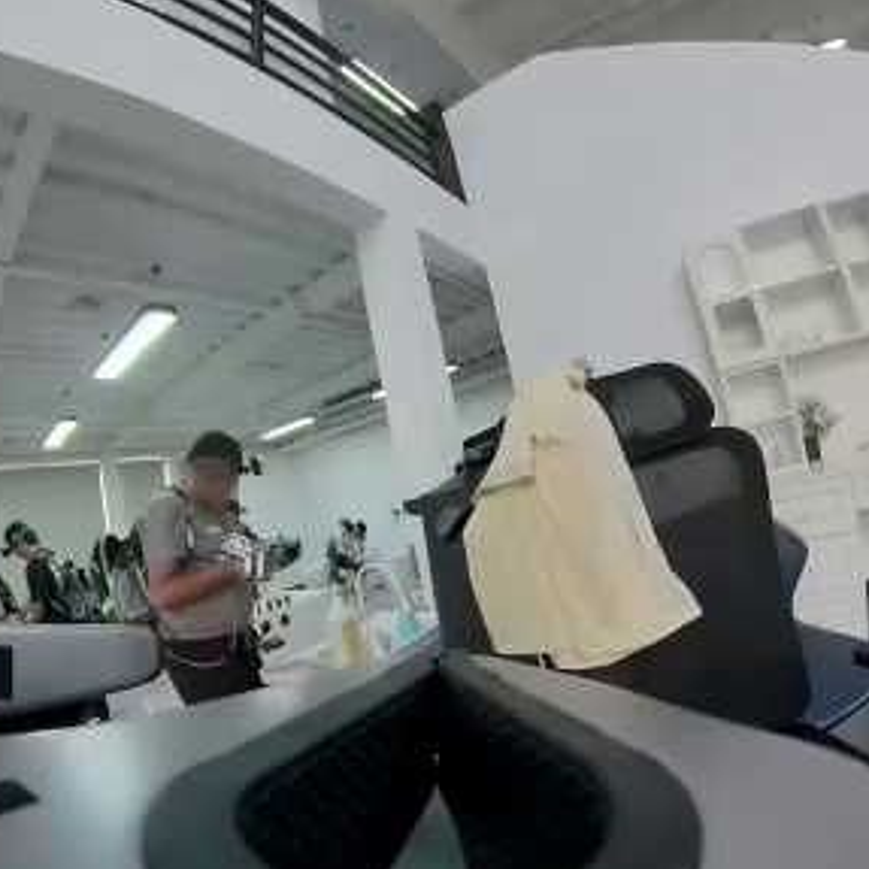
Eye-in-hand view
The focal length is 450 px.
- Set the gripper width for the pale yellow garment: how wide is it? Tell me briefly.
- Looks like 30.0 cm.
- Which one is farther, camera-wise: the clothing at pixel <186, 537> or the pale yellow garment? Tell me briefly.
- The clothing is farther.
